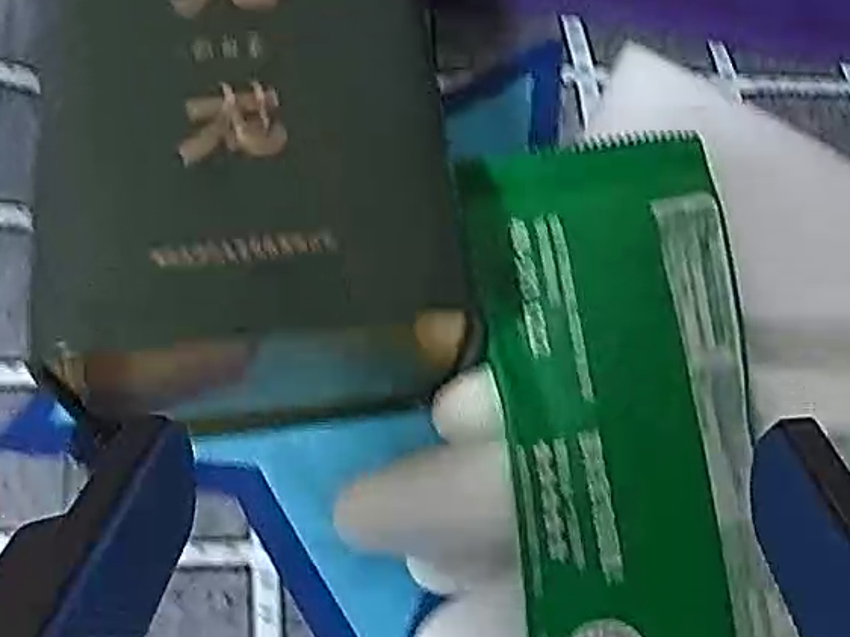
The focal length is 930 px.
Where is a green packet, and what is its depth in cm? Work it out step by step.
Position in the image: (602, 261)
Edges: (508, 474), (750, 424)
Size in pixels = sqrt((750 - 508)^2 + (474 - 424)^2) = 247 px
Real size ≈ 4.7 cm
Distance = focal length * real size / size in pixels = 930 * 4.7 / 247 = 17.7 cm
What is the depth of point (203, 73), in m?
0.166
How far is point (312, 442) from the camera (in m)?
0.197
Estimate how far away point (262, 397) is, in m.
0.176
